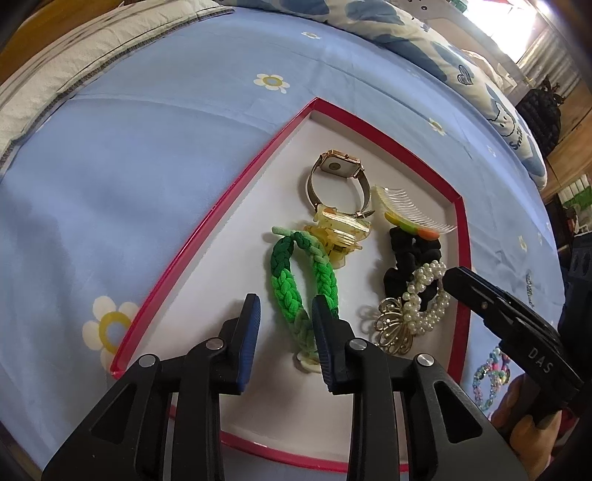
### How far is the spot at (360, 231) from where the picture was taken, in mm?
148

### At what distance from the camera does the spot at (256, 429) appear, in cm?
10.0

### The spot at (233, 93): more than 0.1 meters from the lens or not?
yes

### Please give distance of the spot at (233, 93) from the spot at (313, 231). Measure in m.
0.188

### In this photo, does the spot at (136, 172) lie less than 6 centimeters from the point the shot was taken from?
no

